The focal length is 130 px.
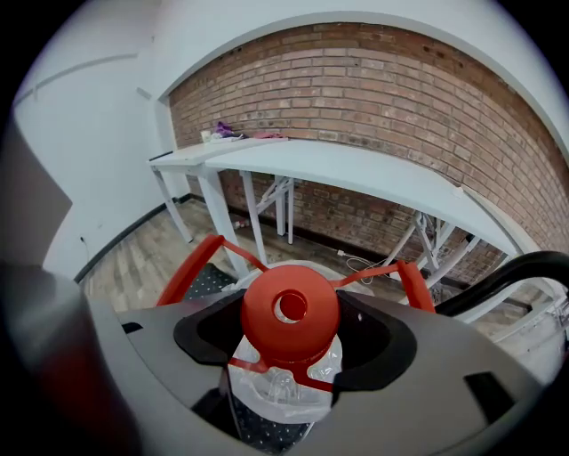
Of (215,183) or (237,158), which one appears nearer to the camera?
(237,158)

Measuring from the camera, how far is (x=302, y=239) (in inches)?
44.40

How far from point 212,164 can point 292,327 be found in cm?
37.3

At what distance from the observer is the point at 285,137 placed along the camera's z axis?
71.3 cm

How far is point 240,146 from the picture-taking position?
1.491 feet

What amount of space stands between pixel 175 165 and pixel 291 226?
0.77m

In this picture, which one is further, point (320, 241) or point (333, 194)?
point (320, 241)

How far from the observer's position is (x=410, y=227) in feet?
1.88

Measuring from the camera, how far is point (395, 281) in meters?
0.80

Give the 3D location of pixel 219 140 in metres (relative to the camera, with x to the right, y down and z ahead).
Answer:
(-0.438, -0.522, 0.663)

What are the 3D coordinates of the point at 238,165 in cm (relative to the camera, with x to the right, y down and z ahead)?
(-11.6, -13.5, 26.4)

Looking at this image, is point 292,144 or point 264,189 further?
point 264,189

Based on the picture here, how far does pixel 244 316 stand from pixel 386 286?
105.0 centimetres

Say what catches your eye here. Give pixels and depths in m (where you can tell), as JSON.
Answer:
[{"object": "red cap", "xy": [290, 311]}, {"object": "red carry handle", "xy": [191, 267], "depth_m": 0.097}]

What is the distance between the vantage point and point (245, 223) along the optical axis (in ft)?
4.01

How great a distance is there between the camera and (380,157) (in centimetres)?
44.2

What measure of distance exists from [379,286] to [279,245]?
79.9 cm

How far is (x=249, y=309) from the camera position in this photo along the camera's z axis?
0.243 ft
